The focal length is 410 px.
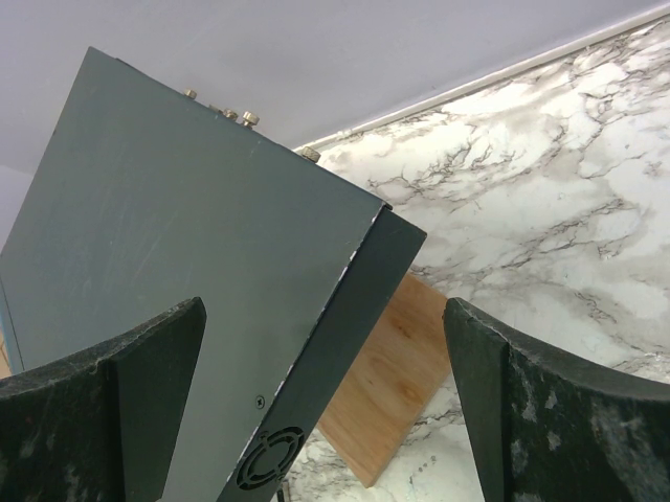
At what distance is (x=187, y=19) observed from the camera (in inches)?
18.92

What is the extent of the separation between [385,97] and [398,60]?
0.07 metres

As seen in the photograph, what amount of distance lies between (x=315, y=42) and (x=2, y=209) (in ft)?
2.39

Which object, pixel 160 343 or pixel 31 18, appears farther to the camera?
pixel 31 18

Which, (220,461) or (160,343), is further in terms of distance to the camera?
(220,461)

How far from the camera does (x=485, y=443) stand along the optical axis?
0.11 meters

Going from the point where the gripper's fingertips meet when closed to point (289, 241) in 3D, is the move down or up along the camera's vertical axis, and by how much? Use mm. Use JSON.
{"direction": "up", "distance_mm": 25}

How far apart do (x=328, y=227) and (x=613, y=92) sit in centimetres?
41.0

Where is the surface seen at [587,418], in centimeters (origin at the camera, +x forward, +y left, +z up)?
(6.3, -3.9, -2.6)

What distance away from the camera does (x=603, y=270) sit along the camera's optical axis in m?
0.38

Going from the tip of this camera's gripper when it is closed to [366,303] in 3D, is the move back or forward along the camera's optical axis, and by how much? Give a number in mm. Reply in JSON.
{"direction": "forward", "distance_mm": 34}

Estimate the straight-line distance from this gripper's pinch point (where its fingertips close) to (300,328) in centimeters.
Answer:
2.4

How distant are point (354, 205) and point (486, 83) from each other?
43.8cm

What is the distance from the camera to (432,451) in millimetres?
425

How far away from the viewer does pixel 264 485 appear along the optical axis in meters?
0.20

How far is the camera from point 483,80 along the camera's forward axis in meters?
0.51

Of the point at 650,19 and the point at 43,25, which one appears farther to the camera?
the point at 43,25

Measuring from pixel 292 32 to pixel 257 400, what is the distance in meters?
0.46

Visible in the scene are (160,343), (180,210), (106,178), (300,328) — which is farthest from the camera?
(106,178)

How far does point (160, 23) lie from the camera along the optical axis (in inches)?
19.26

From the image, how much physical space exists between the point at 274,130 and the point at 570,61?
0.43 metres

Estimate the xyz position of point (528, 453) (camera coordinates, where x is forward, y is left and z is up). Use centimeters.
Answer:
(8.3, -3.9, -4.1)

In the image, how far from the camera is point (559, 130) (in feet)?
1.45

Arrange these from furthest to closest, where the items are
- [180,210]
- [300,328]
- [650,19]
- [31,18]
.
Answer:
[31,18] → [650,19] → [180,210] → [300,328]

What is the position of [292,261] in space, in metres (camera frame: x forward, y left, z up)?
(0.179, 0.020, -0.003)

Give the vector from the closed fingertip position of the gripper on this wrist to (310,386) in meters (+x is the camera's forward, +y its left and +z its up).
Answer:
(0.035, 0.007, -0.040)

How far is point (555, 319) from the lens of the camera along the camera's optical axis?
1.283ft
